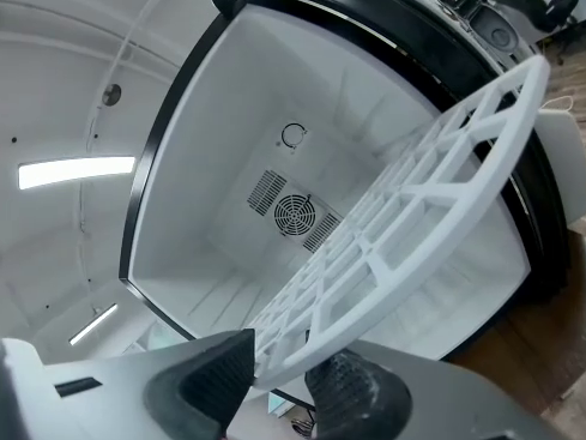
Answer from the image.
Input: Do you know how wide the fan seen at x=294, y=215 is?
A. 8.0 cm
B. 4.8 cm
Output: A
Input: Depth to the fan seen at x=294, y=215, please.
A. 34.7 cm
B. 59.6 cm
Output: A
